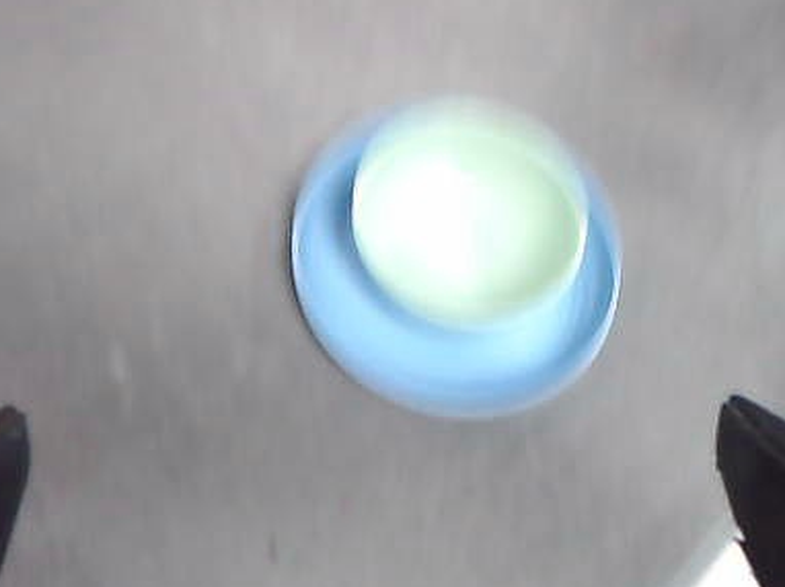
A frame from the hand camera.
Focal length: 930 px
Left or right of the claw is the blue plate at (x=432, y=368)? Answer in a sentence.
With respect to the fingers, the blue plate at (x=432, y=368) is located on the right.

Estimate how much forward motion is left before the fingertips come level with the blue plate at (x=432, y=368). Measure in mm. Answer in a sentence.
Counting only the direction the gripper points, the blue plate at (x=432, y=368) is ahead of the jaw tips by 368 mm.

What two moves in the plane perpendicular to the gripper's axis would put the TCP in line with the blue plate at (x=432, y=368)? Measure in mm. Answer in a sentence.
In the gripper's frame, pointing the fingers straight at the blue plate at (x=432, y=368) calls for a shift of 31 mm right and 207 mm down.

